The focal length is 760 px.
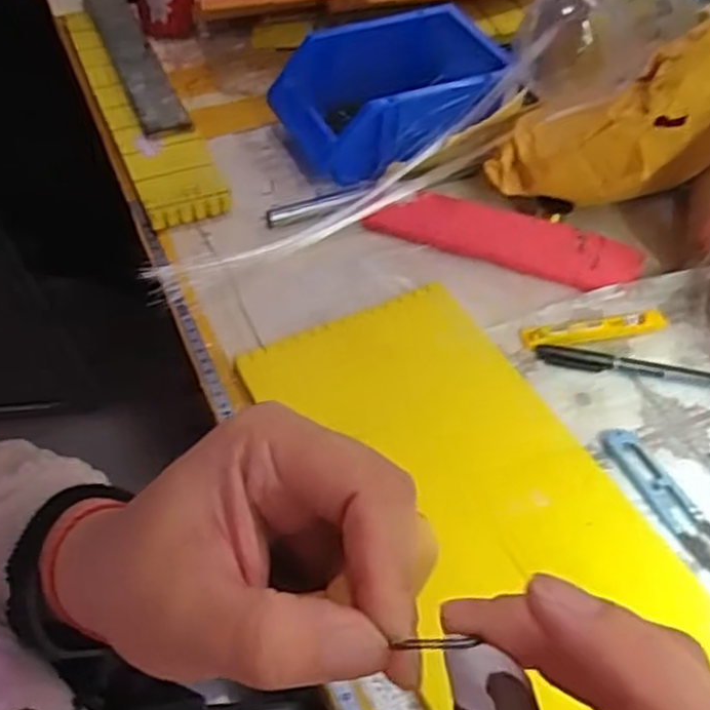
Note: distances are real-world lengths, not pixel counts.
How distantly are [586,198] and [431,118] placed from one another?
0.13 m

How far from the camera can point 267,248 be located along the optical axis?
1.901ft

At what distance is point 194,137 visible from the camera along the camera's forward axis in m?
0.65

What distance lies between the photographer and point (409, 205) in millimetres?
590

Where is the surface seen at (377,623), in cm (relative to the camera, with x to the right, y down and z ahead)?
(0.5, 5.9, 16.9)

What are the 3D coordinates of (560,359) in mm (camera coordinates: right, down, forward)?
(136, 3, 520)

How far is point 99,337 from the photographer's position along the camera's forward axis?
1397 mm

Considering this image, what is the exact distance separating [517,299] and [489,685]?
418 mm

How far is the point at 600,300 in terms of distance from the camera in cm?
54.9

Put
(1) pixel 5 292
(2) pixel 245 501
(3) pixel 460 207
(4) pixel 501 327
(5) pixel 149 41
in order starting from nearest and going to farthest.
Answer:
1. (2) pixel 245 501
2. (4) pixel 501 327
3. (3) pixel 460 207
4. (5) pixel 149 41
5. (1) pixel 5 292

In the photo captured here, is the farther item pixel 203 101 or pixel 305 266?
pixel 203 101

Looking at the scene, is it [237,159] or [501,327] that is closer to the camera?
[501,327]

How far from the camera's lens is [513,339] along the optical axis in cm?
53.0

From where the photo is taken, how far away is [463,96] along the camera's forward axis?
2.021ft

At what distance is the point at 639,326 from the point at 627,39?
0.23 meters

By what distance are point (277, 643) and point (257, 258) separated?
0.43m

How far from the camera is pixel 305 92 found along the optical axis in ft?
2.15

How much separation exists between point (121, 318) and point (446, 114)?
93.4cm

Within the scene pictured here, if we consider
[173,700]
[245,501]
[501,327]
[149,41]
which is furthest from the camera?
[149,41]

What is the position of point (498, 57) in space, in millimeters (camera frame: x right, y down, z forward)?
(117, -246, 640)

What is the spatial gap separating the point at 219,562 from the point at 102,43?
2.318 feet

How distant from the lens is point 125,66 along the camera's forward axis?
70.2cm

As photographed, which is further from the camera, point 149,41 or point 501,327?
point 149,41
